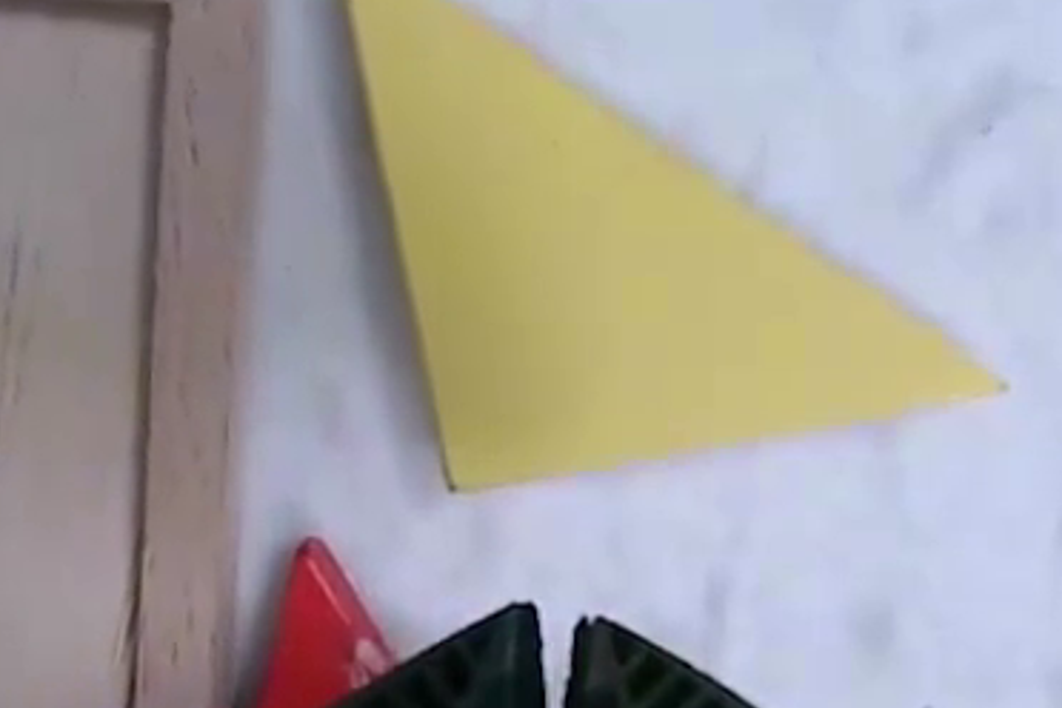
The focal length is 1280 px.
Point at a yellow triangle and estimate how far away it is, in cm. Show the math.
Position in the image: (606, 304)
Endpoints: (448, 483), (674, 150)
Apparent span = √((674 − 448)² + (483 − 150)²) = 402 px
Physical span ≈ 4.9 cm
Distance from the camera = focal length × physical span / apparent span = 1280 × 4.9 / 402 = 15.6 cm
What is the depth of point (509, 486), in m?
0.169
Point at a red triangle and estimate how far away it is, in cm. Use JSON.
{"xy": [315, 646], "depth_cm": 16.4}
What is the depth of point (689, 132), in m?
0.162
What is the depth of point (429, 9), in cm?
15.2
